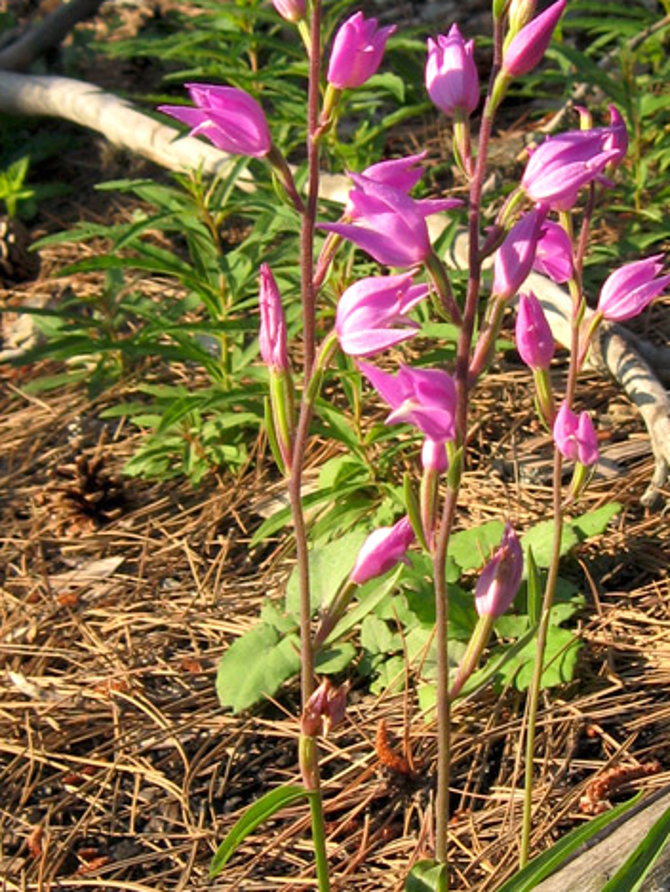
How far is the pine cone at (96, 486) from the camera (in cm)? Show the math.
Opposite edges: (74, 457), (113, 519)
Actual size ≈ 2.7 cm
Size in the image = √((113 - 74)² + (519 - 457)²) = 73 px
Focal length ≈ 3030 px
Depth = focal length × actual size / size in the image = 3030 × 2.7 / 73 = 112.1 cm
